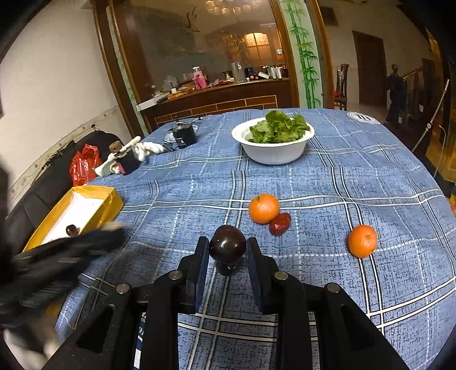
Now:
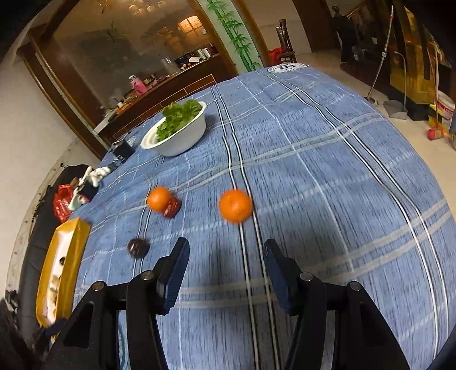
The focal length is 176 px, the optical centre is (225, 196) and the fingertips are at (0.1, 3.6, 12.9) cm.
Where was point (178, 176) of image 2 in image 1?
[278, 189]
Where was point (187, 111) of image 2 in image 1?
[293, 125]
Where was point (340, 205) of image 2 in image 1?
[425, 258]
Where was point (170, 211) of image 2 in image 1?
[282, 228]
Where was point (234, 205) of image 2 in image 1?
[371, 242]
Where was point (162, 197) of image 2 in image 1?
[274, 208]
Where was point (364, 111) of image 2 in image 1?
[433, 186]
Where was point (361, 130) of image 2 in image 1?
[432, 201]
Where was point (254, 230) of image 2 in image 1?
[372, 267]
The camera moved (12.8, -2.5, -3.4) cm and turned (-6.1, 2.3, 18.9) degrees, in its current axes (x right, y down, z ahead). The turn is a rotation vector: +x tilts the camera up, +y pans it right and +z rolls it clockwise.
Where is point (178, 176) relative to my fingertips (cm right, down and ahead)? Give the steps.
Match in image 1: (278, 189)
Lens distortion: small
With the camera's turn undone = (278, 189) rotated by (6.1, -2.3, -18.9) degrees = (263, 155)
Shift in x = 263 - 178 = 85 px
Pixels from centre = 263 - 225 = 38 px
Depth = (focal length * move right - pixels from centre * move ahead) / shift = (176 * 12.8 - 38 * (-3.4)) / 85 = (2252.8 - (-129.2)) / 85 = 2382 / 85 = 28.0 cm
Right of the camera: about -7.6 cm
Down from the camera: about -3.3 cm
Offset = (right, down, depth) - fingertips = (-7.6, -3.3, 28.0) - (0.1, 3.6, 12.9) = (-7.7, -6.9, 15.1) cm
Would closing now pinch that exact spot? no
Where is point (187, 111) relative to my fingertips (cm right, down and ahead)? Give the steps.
Match in image 1: (293, 125)
Lens distortion: too large to triangulate
Depth by eye: about 29.2 cm
Right of the camera: about -6.9 cm
Down from the camera: about -15.8 cm
Offset = (right, down, depth) - fingertips = (-6.9, -15.8, 29.2) - (0.1, 3.6, 12.9) = (-7.0, -19.4, 16.3) cm
Would closing now pinch that exact spot? no
